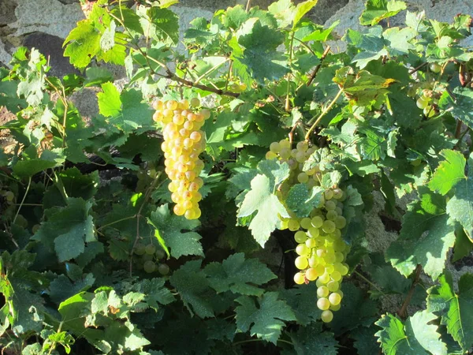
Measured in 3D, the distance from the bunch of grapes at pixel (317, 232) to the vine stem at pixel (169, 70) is 0.3 m.
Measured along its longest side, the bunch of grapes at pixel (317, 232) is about 0.2 m.
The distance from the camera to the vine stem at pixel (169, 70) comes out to 1.4 m.
